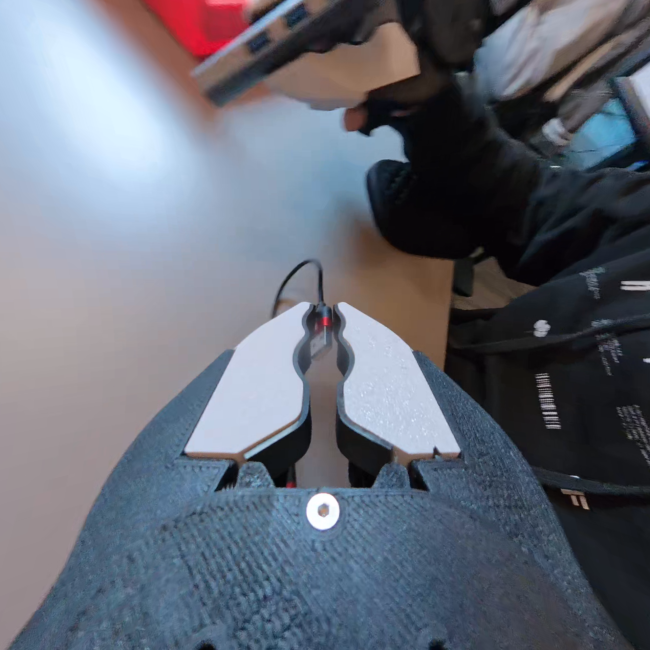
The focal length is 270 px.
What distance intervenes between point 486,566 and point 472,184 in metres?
0.377

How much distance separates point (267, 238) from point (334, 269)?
2.79 inches

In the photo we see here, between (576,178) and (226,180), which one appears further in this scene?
(576,178)

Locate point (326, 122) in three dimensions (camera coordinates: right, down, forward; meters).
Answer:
(0.002, -0.247, 0.333)

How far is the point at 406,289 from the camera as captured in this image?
1.020ft

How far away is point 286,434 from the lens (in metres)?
0.068

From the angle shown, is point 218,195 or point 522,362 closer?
point 218,195

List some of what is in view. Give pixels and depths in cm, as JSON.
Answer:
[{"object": "table", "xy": [105, 246], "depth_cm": 18.5}, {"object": "USB plug", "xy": [322, 336], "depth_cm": 12.7}, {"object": "hub", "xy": [260, 45], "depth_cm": 12.8}]

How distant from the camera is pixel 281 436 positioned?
0.067 m

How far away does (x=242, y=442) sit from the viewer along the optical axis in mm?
65

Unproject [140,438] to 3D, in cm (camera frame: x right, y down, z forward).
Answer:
(-4.4, 2.7, 6.6)

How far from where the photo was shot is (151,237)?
0.658ft

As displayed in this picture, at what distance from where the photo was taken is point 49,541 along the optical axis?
5.32 inches

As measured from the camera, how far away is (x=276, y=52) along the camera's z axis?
5.20 inches

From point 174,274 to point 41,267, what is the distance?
0.233 feet

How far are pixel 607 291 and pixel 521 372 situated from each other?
4.16 inches

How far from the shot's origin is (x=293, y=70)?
0.141 metres

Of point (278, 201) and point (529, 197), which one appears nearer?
point (278, 201)
